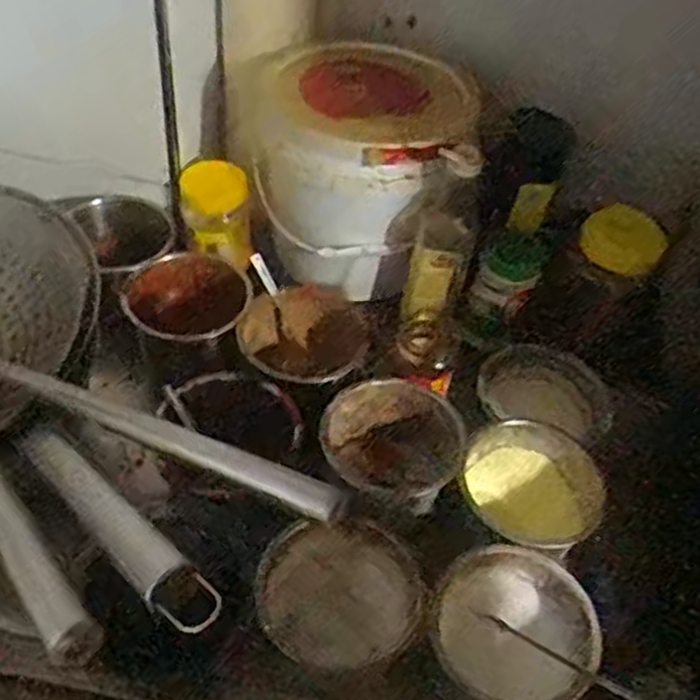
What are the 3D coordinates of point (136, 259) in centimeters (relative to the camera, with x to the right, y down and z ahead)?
(-25.7, -10.9, 95.8)

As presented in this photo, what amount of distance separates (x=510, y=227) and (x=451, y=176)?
6.53 inches

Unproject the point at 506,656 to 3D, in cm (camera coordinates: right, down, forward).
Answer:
(13.5, 26.4, 68.5)

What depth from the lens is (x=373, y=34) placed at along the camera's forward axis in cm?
109.5

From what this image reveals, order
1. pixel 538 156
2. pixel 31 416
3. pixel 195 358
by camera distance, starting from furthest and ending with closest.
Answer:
pixel 538 156, pixel 195 358, pixel 31 416

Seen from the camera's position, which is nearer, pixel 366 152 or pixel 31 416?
pixel 31 416

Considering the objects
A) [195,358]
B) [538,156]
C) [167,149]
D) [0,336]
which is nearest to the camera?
[0,336]

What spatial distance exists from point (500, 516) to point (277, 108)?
480mm

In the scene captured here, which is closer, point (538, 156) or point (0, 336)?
point (0, 336)

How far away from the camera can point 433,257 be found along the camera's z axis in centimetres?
85.3

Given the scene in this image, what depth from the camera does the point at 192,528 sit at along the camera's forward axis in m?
0.726

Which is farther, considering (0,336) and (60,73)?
(60,73)

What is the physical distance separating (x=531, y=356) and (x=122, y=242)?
0.498 m

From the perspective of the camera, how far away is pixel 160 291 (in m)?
0.886

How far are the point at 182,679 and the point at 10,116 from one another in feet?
2.176

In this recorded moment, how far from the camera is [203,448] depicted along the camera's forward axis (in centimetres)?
54.5

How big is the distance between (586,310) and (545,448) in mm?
158

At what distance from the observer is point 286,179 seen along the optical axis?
0.872 m

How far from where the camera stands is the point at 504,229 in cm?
99.4

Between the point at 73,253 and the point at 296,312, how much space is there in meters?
0.260

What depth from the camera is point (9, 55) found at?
88.6 centimetres

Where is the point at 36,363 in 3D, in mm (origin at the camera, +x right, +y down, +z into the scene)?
(-282, 12, 717)

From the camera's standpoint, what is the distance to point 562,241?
3.059 feet
